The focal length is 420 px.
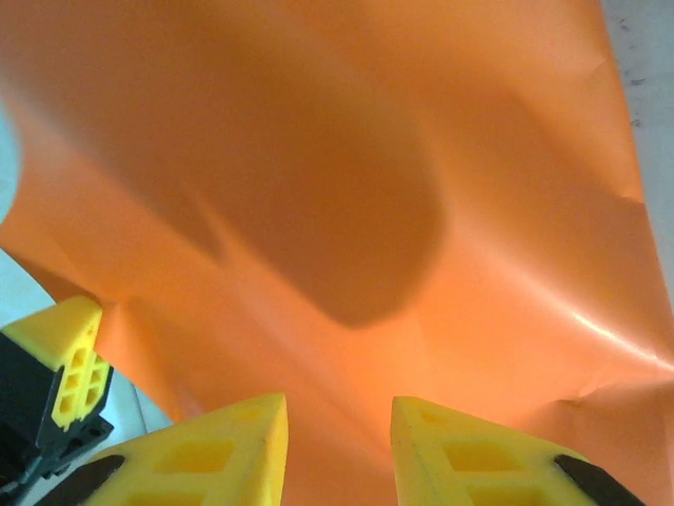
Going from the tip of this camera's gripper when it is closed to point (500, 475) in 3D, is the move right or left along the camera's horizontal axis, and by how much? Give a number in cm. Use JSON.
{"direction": "right", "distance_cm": 2.3}

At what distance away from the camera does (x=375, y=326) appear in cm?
14.3

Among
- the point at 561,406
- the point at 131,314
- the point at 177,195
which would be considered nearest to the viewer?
the point at 561,406

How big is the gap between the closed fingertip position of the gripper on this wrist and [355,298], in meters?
0.06

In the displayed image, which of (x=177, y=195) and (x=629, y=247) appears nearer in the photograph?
(x=629, y=247)

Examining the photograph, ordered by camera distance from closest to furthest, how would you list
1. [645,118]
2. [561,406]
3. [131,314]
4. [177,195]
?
[645,118] → [561,406] → [177,195] → [131,314]

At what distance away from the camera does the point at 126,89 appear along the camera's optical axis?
0.501 ft

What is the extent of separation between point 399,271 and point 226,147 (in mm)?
74

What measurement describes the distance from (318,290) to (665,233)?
102mm

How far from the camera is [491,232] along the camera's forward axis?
0.394ft

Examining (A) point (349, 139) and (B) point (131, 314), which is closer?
(A) point (349, 139)

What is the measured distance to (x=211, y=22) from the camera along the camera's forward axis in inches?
5.09

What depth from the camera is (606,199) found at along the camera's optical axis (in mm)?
111

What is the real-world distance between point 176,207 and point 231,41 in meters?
0.07

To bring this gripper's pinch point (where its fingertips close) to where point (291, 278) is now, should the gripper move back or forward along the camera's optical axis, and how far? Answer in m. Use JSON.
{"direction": "forward", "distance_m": 0.059}

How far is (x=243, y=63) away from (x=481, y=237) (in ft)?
0.30

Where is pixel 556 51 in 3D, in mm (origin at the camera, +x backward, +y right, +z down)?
(-108, 58, -54)

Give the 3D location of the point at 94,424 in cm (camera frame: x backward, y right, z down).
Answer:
(-24.2, -14.3, 9.9)

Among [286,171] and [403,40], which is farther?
[286,171]

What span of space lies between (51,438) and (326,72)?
0.21 m

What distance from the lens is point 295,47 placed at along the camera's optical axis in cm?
12.2

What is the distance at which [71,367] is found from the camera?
0.671ft

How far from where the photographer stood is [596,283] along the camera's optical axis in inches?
4.51

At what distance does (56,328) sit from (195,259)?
0.09 meters

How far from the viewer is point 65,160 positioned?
0.598 feet

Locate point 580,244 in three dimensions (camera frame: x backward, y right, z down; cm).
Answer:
(-11.5, 6.8, -0.3)

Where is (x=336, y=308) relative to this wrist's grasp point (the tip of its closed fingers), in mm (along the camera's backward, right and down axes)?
(-55, -1, -18)
